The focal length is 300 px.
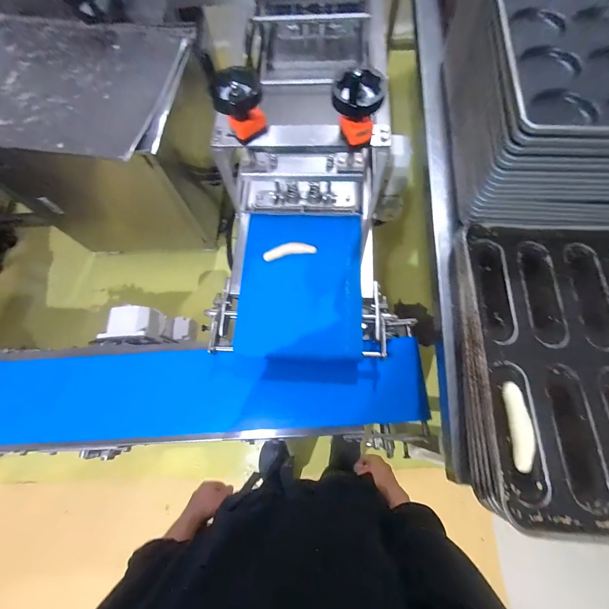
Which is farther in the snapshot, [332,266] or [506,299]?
[332,266]

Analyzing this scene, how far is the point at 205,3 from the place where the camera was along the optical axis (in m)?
1.360

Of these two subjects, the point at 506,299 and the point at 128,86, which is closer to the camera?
the point at 506,299

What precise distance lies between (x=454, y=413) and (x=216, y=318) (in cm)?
55.7

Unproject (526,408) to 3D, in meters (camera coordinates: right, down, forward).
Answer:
(0.373, 0.175, 0.509)

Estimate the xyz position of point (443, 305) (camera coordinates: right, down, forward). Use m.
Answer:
(0.296, 0.002, 0.643)

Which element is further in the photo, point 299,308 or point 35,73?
point 35,73

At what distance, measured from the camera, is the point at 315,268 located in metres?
0.774

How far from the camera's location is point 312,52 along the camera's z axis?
3.439 feet

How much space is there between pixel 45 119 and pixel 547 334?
4.854 feet

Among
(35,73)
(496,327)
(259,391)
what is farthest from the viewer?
(35,73)

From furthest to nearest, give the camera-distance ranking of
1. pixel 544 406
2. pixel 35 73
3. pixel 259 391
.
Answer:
pixel 35 73, pixel 259 391, pixel 544 406

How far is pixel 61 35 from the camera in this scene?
1040mm

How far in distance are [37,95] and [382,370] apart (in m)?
1.363

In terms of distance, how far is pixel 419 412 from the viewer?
73.4 centimetres

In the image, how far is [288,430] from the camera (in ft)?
2.467

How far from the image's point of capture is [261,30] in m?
1.060

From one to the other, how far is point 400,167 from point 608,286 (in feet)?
2.363

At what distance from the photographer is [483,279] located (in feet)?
1.987

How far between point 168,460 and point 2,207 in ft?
6.079

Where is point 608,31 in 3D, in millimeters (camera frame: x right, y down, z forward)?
(584, -525, 582)

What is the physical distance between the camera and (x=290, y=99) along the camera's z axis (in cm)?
100.1

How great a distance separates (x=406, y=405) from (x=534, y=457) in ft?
0.943
